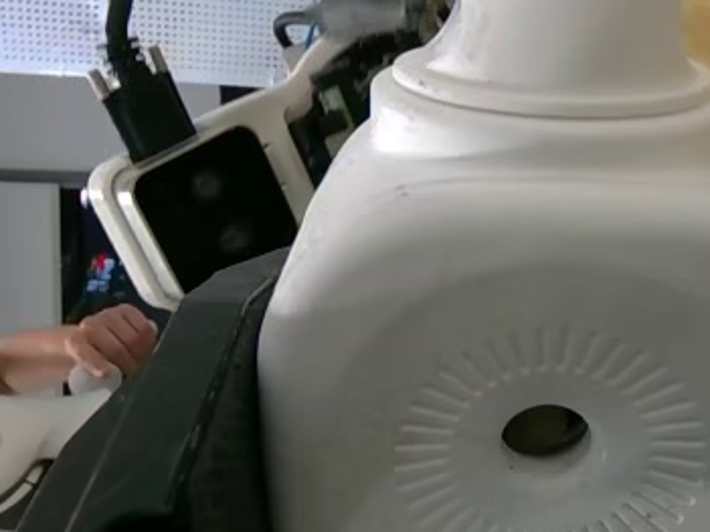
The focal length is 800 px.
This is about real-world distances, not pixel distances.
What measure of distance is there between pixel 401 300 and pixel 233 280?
25 mm

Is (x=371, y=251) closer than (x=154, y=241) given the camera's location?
Yes

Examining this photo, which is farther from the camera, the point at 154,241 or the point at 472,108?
the point at 154,241

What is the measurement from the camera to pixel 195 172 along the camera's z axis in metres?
0.214

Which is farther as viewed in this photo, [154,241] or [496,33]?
[154,241]

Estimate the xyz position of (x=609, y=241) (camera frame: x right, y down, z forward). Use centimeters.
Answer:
(2.2, -0.2, 6.5)

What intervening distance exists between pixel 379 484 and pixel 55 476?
29mm

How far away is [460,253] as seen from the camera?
2.64 inches

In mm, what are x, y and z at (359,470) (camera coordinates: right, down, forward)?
(1, 19, 78)

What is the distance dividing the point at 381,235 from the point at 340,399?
0.052 feet

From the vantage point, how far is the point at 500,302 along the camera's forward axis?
0.226 ft

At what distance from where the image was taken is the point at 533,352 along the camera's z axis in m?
0.072

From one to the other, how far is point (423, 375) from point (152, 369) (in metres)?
0.024

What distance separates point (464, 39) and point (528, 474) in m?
0.043

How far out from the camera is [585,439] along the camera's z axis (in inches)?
3.11

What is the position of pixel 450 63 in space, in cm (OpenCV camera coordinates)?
(0.9, -1.9, 7.4)

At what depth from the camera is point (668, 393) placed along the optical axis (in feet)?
0.233

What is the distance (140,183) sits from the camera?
0.208 meters

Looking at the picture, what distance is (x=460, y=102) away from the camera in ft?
0.232

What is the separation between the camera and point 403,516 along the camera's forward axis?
0.080 m
